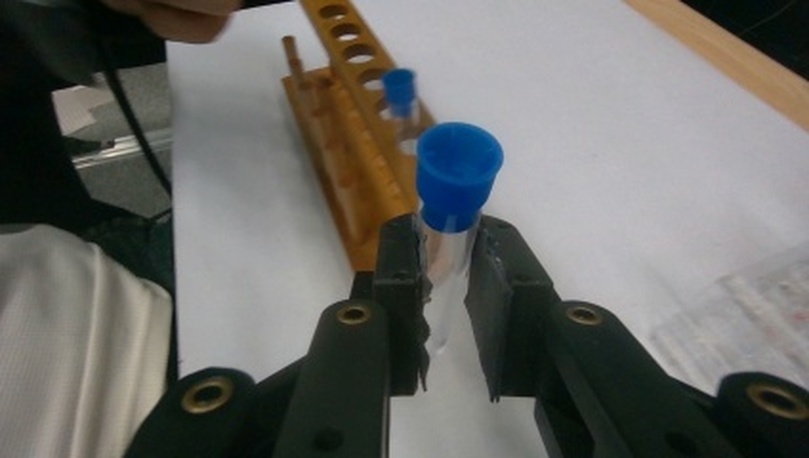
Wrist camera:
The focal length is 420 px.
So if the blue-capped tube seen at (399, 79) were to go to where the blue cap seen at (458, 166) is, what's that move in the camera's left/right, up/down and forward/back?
Right by 0.4 in, down by 2.4 in and back by 5.0 in.
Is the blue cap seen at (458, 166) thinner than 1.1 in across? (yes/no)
Yes.
